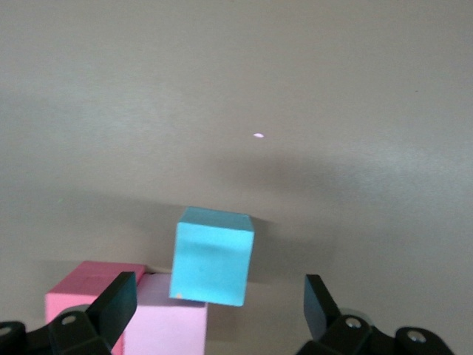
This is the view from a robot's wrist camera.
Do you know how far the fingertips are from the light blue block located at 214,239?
about 5.9 cm
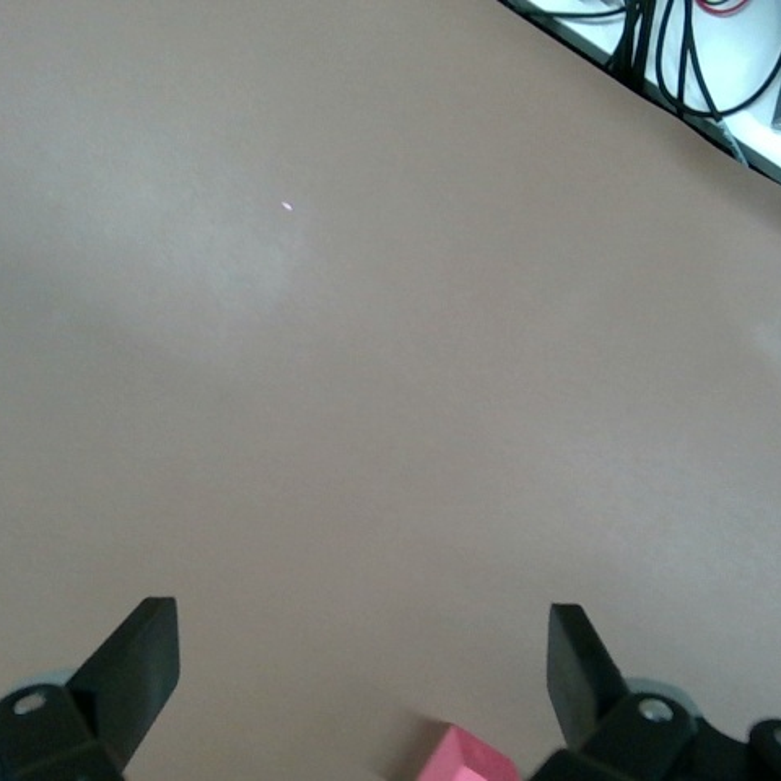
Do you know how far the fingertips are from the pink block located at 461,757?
about 38.9 cm
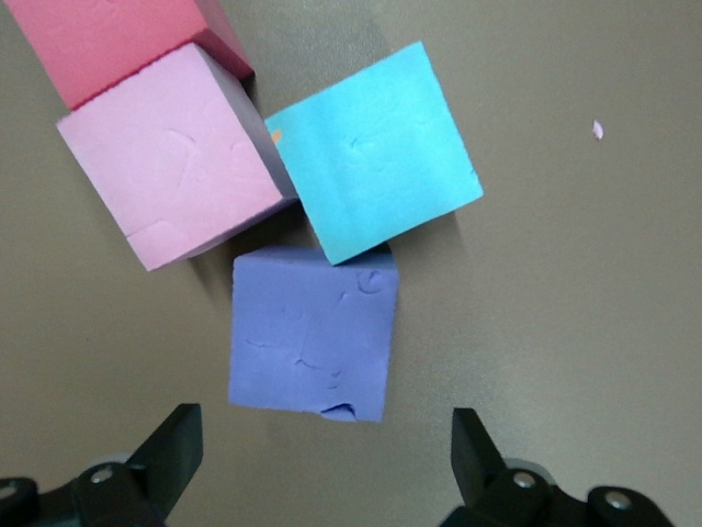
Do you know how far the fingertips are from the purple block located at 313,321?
about 4.2 cm
